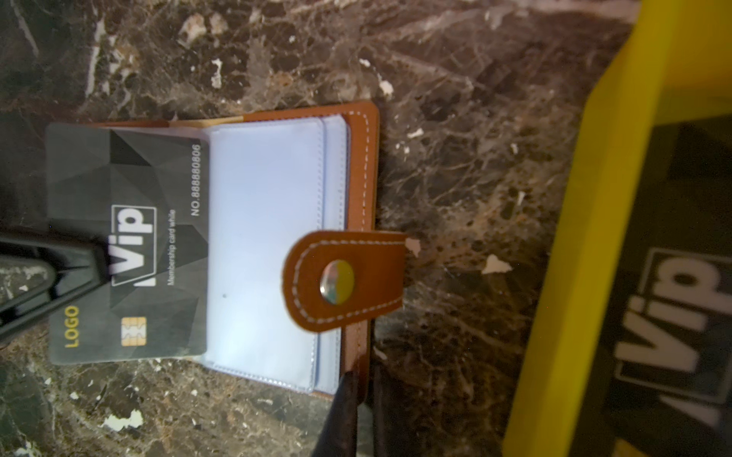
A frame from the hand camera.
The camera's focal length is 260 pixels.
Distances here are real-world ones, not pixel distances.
**Question:** Measure how far pixel (203, 255) and pixel (297, 136) are from each other. Reply in plain English.
**Answer:** I get 6.2 cm.

**Question:** Measured from the camera, is pixel (185, 299) farther than pixel (76, 388)? Answer yes or no.
**Answer:** No.

**Question:** For my depth test, please say which of pixel (570, 402) and pixel (570, 122) is the farther object. Reply in plain English.
**Answer:** It's pixel (570, 122).

**Question:** Find the depth of pixel (515, 344). Reply in plain English.
**Answer:** Pixel (515, 344) sits about 8.4 cm away.

**Question:** How far back from the lens is pixel (297, 136)? Reply in plain English.
**Answer:** Estimated at 9.4 cm.

**Question:** Less than 6 cm from the camera: is that where pixel (203, 255) is? Answer yes or no.
**Answer:** No.

**Question:** Compute the norm of the vector from pixel (185, 299) to pixel (570, 402). Reply in plain English.
**Answer:** Roughly 12.9 cm.

